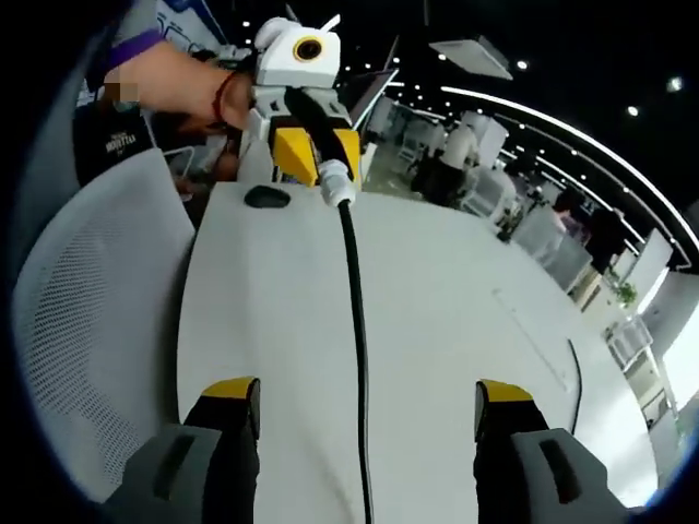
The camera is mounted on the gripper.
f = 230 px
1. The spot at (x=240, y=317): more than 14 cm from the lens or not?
yep
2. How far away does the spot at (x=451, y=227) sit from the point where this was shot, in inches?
It's 28 in away.
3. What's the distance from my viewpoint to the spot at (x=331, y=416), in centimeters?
Looks like 18 cm.
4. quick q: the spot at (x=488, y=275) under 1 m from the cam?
yep
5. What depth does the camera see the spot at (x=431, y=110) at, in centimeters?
It's 405 cm away.
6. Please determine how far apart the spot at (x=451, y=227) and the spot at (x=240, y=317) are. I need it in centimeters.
Somewhere around 67 cm.
